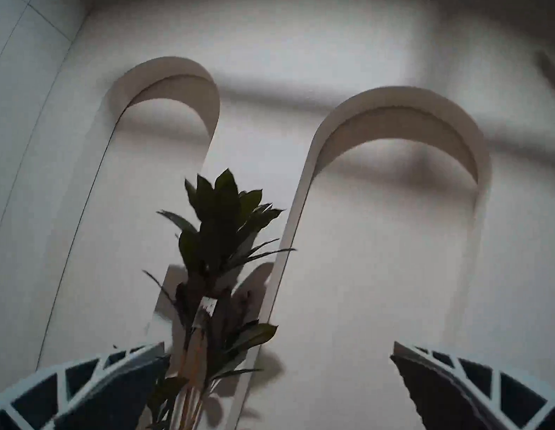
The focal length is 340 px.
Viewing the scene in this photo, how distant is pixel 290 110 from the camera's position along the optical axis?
1663 millimetres

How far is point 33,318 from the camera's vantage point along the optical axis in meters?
1.796

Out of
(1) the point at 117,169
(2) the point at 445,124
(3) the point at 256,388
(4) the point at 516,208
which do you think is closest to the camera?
(4) the point at 516,208

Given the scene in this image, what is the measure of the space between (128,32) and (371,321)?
218.5cm

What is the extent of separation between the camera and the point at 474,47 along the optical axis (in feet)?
5.075

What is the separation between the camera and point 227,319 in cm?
139.3

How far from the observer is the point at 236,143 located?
1.681 metres

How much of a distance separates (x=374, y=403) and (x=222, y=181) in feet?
3.818

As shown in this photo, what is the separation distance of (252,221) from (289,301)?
524mm

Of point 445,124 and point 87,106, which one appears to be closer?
point 445,124

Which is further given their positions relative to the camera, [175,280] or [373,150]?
[373,150]

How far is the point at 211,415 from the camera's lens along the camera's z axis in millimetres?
1379

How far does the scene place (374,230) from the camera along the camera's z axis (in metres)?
1.612

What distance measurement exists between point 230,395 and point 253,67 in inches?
62.35

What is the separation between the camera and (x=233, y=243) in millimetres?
1367

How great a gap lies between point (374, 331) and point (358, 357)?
0.458ft

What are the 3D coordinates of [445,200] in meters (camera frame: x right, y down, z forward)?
(0.795, -0.078, 1.574)

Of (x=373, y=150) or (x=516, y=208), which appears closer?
(x=516, y=208)

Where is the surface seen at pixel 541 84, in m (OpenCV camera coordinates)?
(1.216, -0.624, 1.426)

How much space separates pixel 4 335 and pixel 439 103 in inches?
103.73

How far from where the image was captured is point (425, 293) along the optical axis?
1482 millimetres

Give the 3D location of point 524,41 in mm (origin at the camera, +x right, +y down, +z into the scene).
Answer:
(1195, -869, 1499)

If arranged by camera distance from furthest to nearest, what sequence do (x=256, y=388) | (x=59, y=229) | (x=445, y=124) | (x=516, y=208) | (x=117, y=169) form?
(x=117, y=169) → (x=59, y=229) → (x=445, y=124) → (x=256, y=388) → (x=516, y=208)
